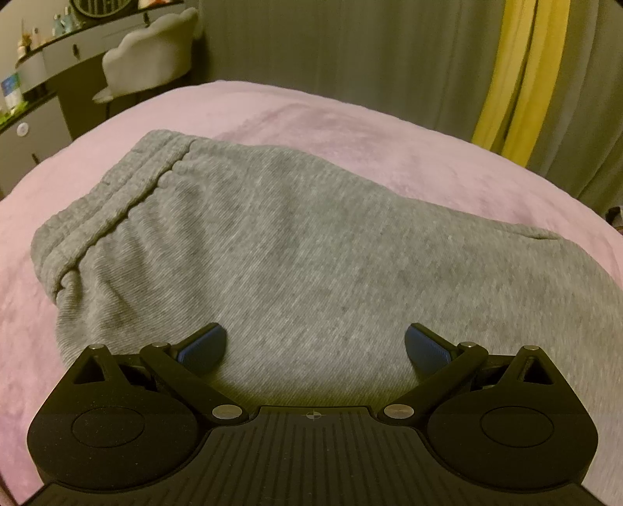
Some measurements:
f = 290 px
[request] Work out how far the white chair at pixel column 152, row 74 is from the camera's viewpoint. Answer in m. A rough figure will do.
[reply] Approximately 0.91 metres.
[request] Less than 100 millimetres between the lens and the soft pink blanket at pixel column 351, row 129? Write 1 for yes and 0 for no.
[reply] 0
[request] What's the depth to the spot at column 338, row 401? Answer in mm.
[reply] The camera is 124 millimetres from the spot at column 338, row 401.
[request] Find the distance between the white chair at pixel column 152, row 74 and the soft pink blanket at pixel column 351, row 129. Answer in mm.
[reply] It's about 1132 millimetres.
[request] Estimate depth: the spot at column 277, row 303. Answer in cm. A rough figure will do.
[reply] Estimated at 15 centimetres.
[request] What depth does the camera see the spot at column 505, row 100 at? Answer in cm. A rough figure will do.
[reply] Roughly 73 centimetres.
